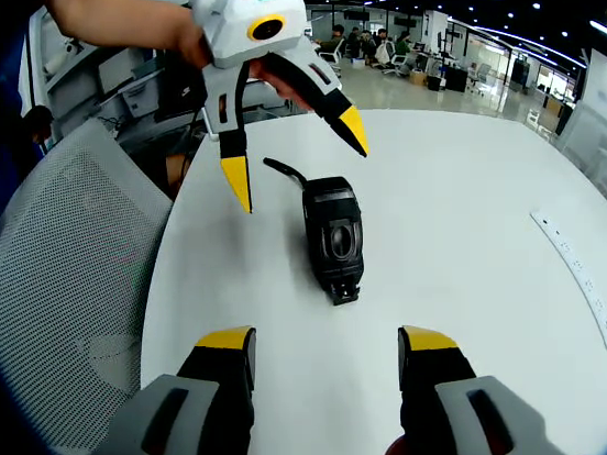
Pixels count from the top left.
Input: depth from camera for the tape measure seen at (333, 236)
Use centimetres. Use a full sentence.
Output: The range from the camera to the tape measure seen at (333, 236) is 18.6 cm.
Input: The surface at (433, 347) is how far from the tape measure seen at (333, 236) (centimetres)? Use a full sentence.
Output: Going straight from the tape measure seen at (333, 236) to the surface at (433, 347) covers 12.1 cm.
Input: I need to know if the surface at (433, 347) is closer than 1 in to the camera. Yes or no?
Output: No
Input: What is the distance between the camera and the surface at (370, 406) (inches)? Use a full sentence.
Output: The surface at (370, 406) appears at a camera distance of 5.5 in.
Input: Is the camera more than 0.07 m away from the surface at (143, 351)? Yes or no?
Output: Yes
